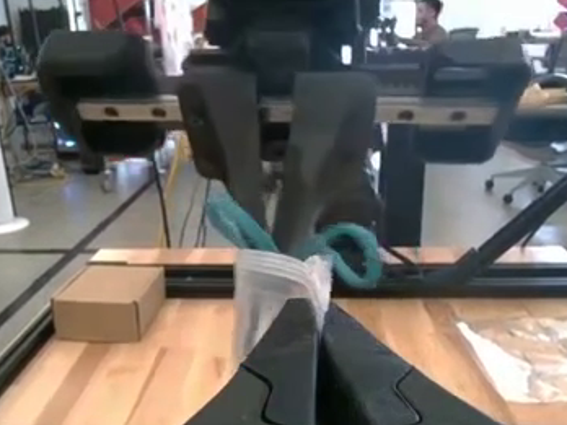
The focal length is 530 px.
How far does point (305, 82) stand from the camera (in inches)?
7.45

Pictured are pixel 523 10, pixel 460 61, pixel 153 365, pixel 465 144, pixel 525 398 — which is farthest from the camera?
pixel 523 10

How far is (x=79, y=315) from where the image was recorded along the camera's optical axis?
1.957 feet

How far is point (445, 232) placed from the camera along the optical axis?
116.39 inches

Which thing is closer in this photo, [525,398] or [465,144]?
[465,144]

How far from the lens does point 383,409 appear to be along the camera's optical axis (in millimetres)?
62

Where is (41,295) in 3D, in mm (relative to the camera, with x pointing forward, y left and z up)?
(2348, 1106, -380)

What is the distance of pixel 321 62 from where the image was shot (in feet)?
0.693

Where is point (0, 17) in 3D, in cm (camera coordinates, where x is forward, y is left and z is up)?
(436.0, 235.9, 162.8)

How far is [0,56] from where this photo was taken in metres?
3.803

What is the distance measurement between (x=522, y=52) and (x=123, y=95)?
0.155 meters

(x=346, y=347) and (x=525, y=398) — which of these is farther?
(x=525, y=398)

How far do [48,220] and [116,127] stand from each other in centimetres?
344.4

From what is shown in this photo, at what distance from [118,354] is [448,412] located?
22.52 inches

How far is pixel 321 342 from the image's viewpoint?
3.29 inches

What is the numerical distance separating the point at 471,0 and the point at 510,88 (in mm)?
4463

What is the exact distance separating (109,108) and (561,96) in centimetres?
105.7

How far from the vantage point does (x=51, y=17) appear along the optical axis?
14.353 feet

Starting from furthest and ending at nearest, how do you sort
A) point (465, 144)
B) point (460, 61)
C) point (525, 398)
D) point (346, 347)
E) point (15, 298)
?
point (15, 298) > point (525, 398) > point (465, 144) > point (460, 61) > point (346, 347)

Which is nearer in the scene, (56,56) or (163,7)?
(56,56)

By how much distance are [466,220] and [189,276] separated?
105.56 inches

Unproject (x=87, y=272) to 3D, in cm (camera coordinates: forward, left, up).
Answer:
(67.5, 25.6, -7.9)

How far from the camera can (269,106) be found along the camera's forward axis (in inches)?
8.05
